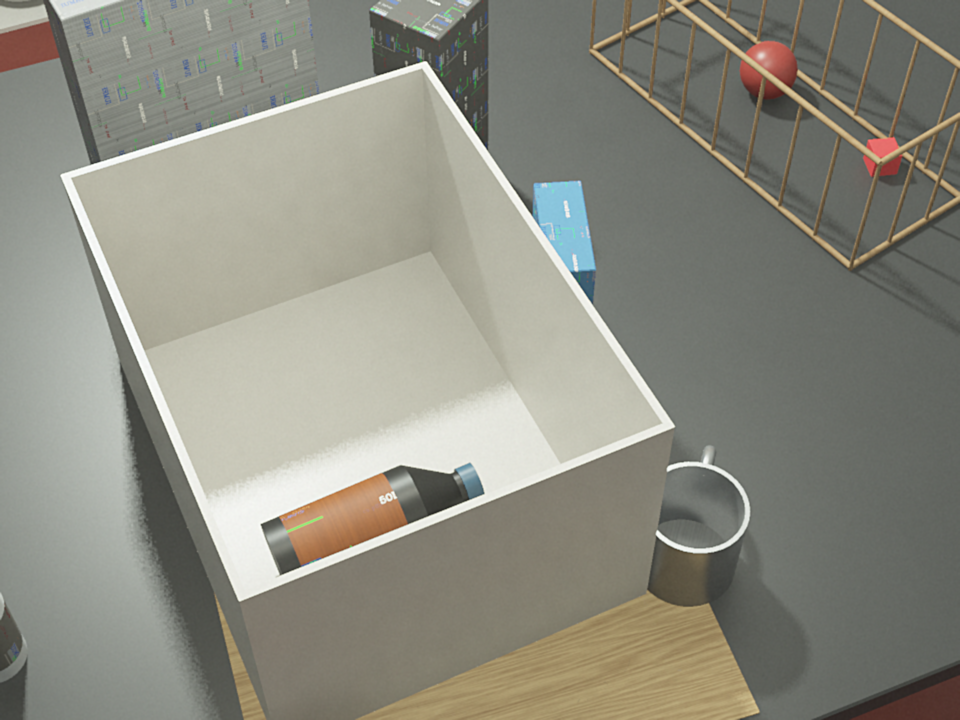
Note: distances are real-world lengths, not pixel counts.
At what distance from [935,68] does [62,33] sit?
87.2 cm

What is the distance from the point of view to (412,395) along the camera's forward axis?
1.252 meters

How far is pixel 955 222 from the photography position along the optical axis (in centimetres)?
138.1

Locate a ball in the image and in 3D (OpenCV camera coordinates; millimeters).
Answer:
[773, 63], at (287, -290, 1444)

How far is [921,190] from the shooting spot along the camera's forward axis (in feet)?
4.616

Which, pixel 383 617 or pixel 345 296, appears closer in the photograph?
pixel 383 617

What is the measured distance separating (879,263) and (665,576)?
0.416 meters

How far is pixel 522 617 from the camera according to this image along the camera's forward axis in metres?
1.072

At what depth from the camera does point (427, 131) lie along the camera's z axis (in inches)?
48.52

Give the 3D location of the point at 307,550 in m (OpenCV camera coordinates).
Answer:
(-0.126, 0.139, 1.080)

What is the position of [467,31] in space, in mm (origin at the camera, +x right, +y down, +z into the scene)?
(-11, -282, 1270)

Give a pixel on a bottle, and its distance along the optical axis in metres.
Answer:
(365, 512), 1.093 metres

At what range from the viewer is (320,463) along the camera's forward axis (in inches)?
47.62

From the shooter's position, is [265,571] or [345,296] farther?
[345,296]

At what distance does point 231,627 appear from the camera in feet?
3.546

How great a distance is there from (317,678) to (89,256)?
14.81 inches

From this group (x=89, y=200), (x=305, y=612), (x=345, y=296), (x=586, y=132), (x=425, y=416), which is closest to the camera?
(x=305, y=612)

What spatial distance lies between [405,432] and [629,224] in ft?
1.031

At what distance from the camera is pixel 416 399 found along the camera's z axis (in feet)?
4.100
